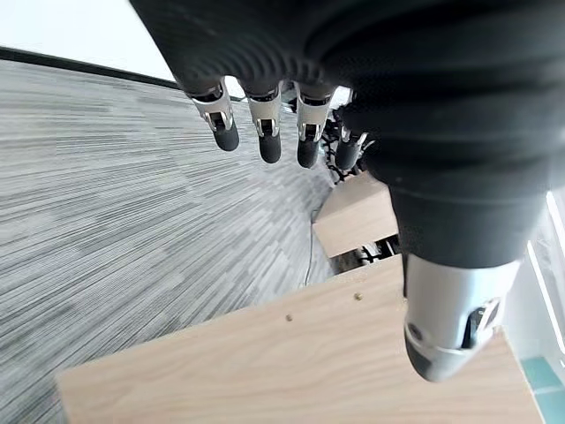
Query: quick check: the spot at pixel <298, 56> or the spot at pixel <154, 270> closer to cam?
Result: The spot at pixel <298, 56>
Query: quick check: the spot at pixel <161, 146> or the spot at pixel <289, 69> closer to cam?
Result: The spot at pixel <289, 69>
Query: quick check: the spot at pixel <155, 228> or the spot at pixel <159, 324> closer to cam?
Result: The spot at pixel <159, 324>
